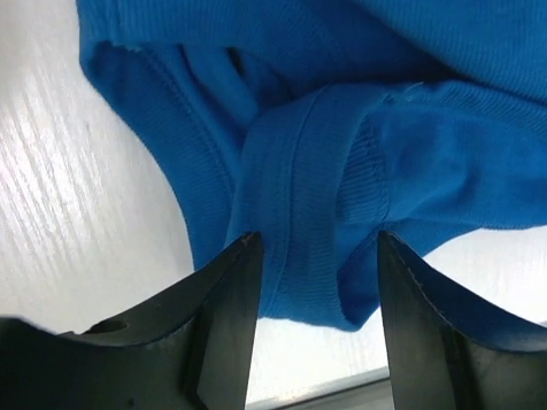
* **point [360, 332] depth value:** 21 centimeters.
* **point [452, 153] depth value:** 16 centimeters.
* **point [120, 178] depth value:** 17 centimeters.
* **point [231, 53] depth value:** 15 centimeters.
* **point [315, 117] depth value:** 14 centimeters.
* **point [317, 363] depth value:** 22 centimeters.
